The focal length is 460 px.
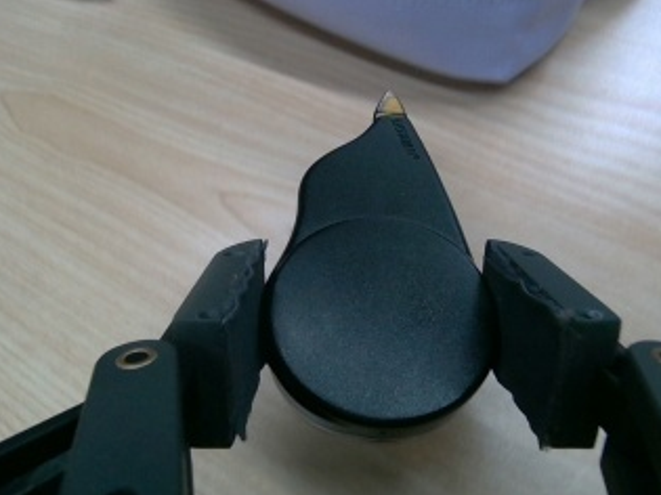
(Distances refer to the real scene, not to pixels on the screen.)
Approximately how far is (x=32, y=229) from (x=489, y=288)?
159mm

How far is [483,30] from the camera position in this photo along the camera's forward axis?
184mm

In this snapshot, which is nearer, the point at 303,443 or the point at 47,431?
the point at 47,431

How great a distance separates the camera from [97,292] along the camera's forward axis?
0.490 ft

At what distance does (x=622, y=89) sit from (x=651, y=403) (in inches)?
6.66

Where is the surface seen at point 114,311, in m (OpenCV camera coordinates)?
(-0.068, 0.020, 0.145)

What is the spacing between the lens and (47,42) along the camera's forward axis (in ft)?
0.750

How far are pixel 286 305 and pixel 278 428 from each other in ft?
0.175

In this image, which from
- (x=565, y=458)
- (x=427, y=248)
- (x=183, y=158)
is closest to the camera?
(x=427, y=248)

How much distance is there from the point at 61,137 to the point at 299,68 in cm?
10.4

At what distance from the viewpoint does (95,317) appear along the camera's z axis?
0.473 feet

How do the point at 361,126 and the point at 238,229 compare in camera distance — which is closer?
the point at 238,229

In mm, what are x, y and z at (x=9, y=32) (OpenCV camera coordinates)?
(-165, -111, 236)

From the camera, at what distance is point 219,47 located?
21.5cm

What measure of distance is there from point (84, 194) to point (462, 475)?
15.9cm

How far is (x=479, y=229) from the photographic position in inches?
5.93

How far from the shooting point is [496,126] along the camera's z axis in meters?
0.175

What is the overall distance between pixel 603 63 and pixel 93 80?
22.5 centimetres

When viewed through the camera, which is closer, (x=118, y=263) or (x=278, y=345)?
(x=278, y=345)

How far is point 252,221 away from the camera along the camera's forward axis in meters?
0.160

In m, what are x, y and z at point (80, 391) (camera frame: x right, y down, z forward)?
(-0.072, 0.042, 0.132)

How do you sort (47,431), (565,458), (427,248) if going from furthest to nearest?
(565,458) > (427,248) > (47,431)

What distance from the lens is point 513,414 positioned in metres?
0.119
